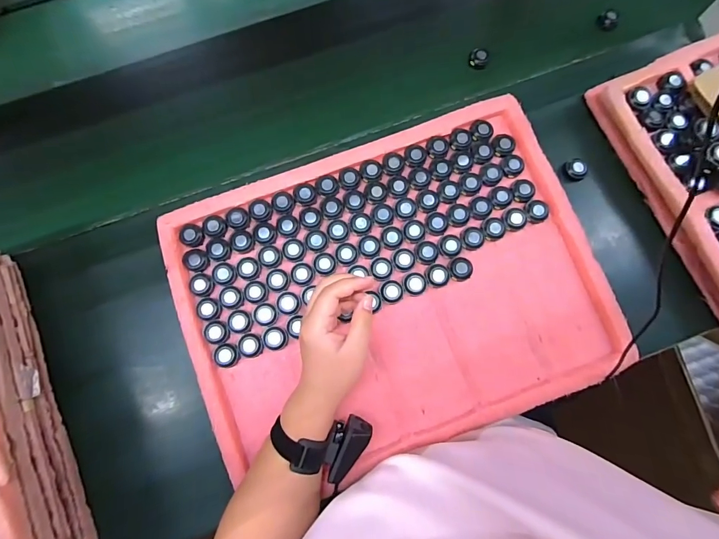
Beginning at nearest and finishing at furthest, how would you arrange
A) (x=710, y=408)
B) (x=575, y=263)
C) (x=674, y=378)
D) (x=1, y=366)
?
(x=1, y=366)
(x=575, y=263)
(x=674, y=378)
(x=710, y=408)

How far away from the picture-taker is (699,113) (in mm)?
476

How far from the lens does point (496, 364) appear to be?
18.41 inches

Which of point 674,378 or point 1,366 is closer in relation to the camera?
point 1,366

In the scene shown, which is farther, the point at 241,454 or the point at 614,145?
the point at 614,145

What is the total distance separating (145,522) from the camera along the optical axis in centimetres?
46.9

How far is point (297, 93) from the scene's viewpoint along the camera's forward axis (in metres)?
0.623

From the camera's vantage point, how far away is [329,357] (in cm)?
34.6

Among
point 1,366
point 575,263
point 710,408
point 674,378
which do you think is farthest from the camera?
point 710,408

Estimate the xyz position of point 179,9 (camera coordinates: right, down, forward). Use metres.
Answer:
(-0.286, -0.413, 0.602)

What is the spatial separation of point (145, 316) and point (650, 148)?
706mm

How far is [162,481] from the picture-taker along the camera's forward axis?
496mm

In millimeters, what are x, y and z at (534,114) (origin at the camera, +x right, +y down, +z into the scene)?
(256, -227, 554)

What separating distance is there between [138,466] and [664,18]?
988mm

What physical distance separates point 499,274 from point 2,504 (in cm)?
55.6

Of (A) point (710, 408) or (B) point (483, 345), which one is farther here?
(A) point (710, 408)

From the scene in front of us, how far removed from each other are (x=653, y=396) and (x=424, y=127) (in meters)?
0.612

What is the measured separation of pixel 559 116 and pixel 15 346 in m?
0.748

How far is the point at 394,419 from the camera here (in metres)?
0.452

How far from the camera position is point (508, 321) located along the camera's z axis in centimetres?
47.8

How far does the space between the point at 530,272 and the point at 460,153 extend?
0.591ft

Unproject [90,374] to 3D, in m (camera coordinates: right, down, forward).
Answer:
(-0.350, 0.137, 0.493)

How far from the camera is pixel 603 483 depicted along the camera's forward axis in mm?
245
